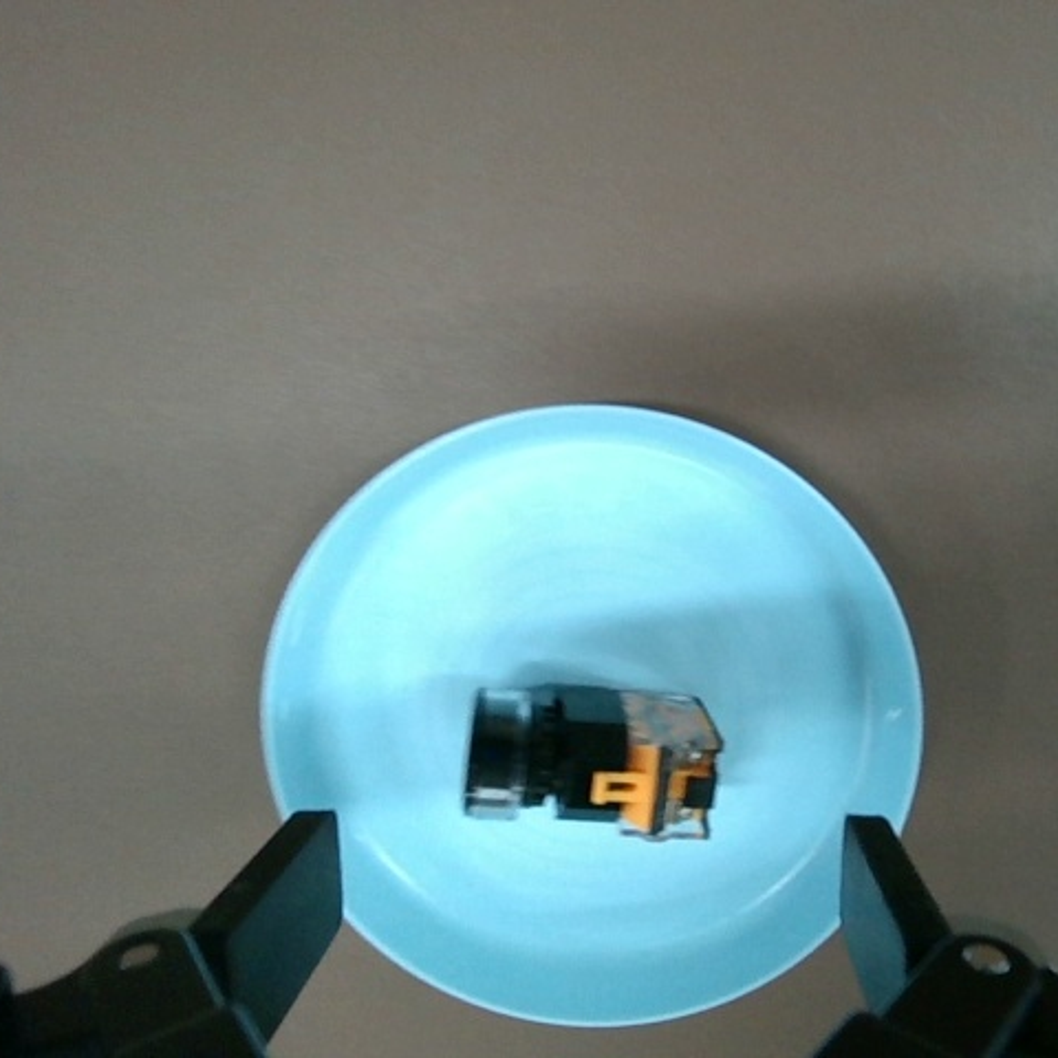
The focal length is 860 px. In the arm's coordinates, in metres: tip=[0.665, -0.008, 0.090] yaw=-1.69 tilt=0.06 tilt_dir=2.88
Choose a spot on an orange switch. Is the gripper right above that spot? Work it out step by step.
Orange switch: pixel (594, 761)
Spot straight below the gripper: (606, 746)
Offset right in the picture: about -0.003 m
Offset up in the picture: about -0.004 m
Picture right, in the arm's axes = (cos(yaw), sin(yaw)) = (cos(-1.69), sin(-1.69)) = (-0.119, -0.993)
Picture up, in the arm's axes = (-sin(yaw), cos(yaw)) = (0.993, -0.119)
Move = offset right * picture right + offset up * picture up = -0.003 * (-0.119, -0.993) + (-0.004) * (0.993, -0.119) = (-0.004, 0.003) m
Goal = tip + move = (0.665, -0.008) + (-0.004, 0.003) = (0.661, -0.005) m
Length of the move = sqrt((-0.004)^2 + 0.003^2) = 0.005 m
Lined up (within 0.02 m)? 0.005 < 0.02, so yes
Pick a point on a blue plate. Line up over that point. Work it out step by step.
Blue plate: pixel (594, 530)
Spot straight below the gripper: (606, 746)
Offset right in the picture: about -0.004 m
Offset up in the picture: about 0.052 m
Picture right, in the arm's axes = (cos(yaw), sin(yaw)) = (cos(-1.69), sin(-1.69)) = (-0.119, -0.993)
Picture up, in the arm's axes = (-sin(yaw), cos(yaw)) = (0.993, -0.119)
Move = offset right * picture right + offset up * picture up = -0.004 * (-0.119, -0.993) + 0.052 * (0.993, -0.119) = (0.052, -0.002) m
Goal = tip + move = (0.665, -0.008) + (0.052, -0.002) = (0.717, -0.010) m
Length of the move = sqrt(0.052^2 + (-0.002)^2) = 0.052 m
Lined up to begin with (within 0.02 m)? 0.052 >= 0.02, so no
